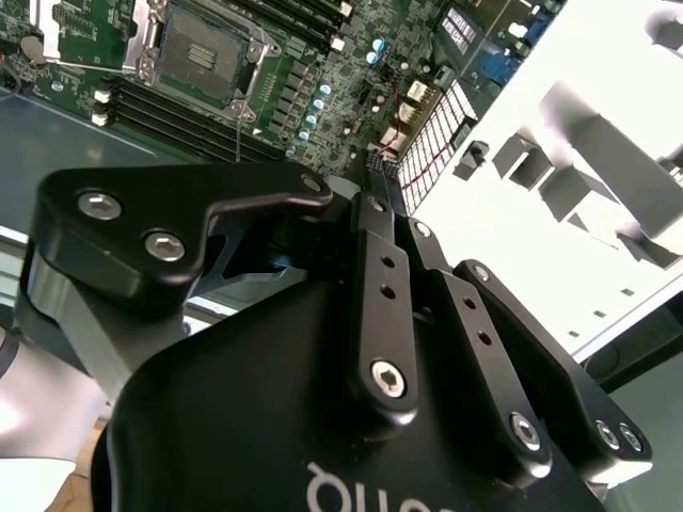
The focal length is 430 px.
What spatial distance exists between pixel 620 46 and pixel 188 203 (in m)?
0.354

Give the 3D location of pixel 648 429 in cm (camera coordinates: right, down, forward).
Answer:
(125.6, 71.1, 169.7)

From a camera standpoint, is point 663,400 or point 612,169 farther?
point 663,400

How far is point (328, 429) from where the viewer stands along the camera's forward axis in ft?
0.214

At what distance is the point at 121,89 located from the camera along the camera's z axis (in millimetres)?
326

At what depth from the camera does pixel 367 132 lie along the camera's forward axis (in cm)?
34.3

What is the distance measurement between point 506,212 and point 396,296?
35.4 cm

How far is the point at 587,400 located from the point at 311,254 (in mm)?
76

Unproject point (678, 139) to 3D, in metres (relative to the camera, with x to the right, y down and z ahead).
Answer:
(0.281, -0.096, 0.346)

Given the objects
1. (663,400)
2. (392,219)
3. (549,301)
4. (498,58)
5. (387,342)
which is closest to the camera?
(387,342)

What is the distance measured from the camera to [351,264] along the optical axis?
98mm

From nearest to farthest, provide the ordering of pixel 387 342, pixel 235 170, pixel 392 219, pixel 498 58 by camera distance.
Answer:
pixel 387 342 → pixel 235 170 → pixel 392 219 → pixel 498 58

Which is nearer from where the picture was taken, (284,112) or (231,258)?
(231,258)

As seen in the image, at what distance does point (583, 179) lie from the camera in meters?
0.350

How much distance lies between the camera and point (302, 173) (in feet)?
0.390

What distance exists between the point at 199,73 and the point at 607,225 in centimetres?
38.9

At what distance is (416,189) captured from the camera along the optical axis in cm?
23.2

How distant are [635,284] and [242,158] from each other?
0.432 m

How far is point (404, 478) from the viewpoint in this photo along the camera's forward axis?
0.211ft

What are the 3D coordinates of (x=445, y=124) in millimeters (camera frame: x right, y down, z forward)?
(64, -78, 253)

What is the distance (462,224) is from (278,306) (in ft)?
1.185

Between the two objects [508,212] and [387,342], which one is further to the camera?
[508,212]

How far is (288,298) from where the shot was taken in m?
0.086
